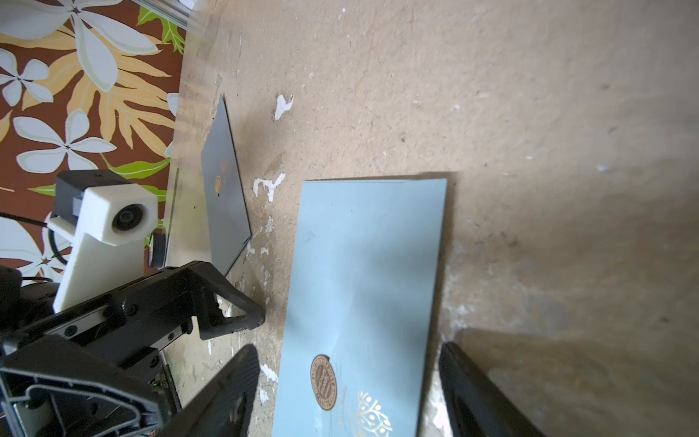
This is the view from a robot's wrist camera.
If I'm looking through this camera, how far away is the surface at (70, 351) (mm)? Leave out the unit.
130

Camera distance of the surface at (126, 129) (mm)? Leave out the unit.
597

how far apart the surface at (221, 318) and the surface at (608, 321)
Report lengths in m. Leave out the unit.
0.263

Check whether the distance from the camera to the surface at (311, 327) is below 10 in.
Yep.

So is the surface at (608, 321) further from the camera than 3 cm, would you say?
Yep.

